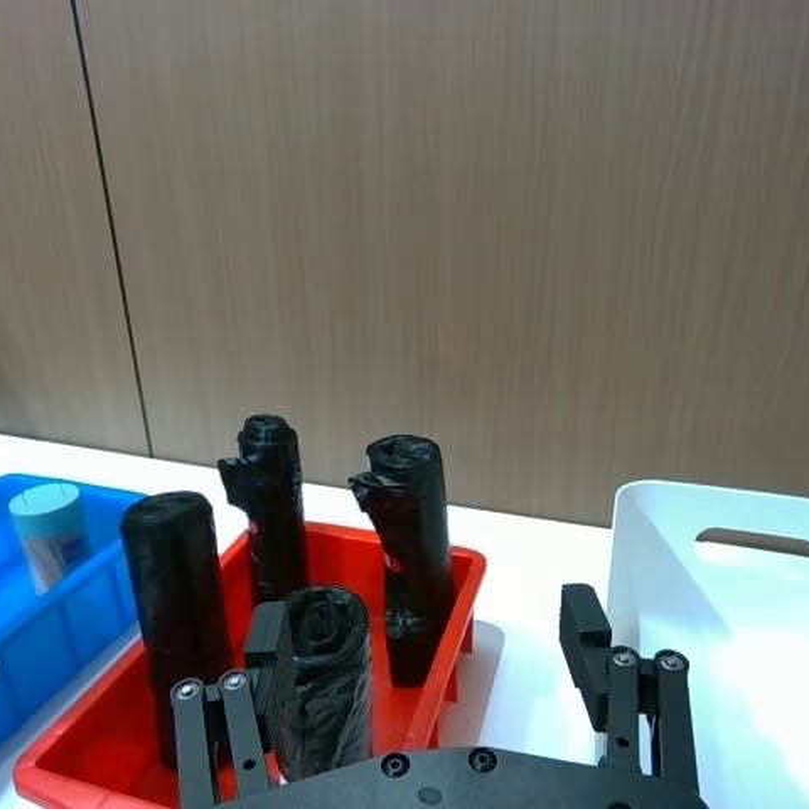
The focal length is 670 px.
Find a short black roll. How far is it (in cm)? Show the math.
Location: (167, 531)
Endpoints: (141, 634), (224, 621)
Size in the image = √((224 − 141)² + (634 − 621)²) = 84 px
Physical size ≈ 4.2 cm
Distance from the camera = focal length × physical size ÷ size in the image = 670 × 4.2 ÷ 84 = 33.5 cm
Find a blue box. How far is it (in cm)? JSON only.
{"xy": [39, 639], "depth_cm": 41.2}
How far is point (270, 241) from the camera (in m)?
0.63
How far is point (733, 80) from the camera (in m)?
0.47
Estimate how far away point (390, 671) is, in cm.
43.9
